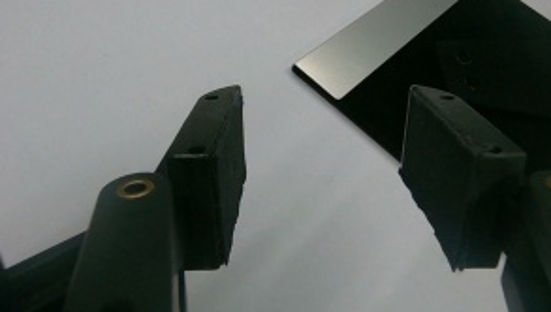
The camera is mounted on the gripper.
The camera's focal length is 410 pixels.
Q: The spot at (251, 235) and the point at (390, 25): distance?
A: Just about 14.4 centimetres.
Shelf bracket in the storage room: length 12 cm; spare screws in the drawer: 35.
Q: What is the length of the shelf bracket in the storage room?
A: 12 cm
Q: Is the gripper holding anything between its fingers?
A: No, the fingers are apart with nothing held between them.
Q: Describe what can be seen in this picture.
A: Two dark gripper fingers reach in from the left and right sides over a plain, pale surface. Behind them, at the upper right, lies a flat object with a glossy black part and a silvery strip.
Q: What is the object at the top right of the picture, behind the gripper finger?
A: It is a flat, glossy black object with a silvery metallic-looking strip, though exactly what it is isn't clear.
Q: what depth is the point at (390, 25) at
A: Estimated at 22.4 centimetres.
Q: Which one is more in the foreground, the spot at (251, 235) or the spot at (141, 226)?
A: Looks like the spot at (141, 226).
